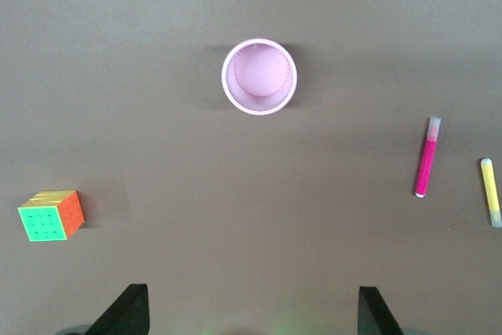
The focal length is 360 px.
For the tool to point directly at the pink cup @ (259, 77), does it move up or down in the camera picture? It has to go up to point at the pink cup @ (259, 77).
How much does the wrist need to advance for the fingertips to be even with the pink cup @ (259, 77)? 36.7 cm more.
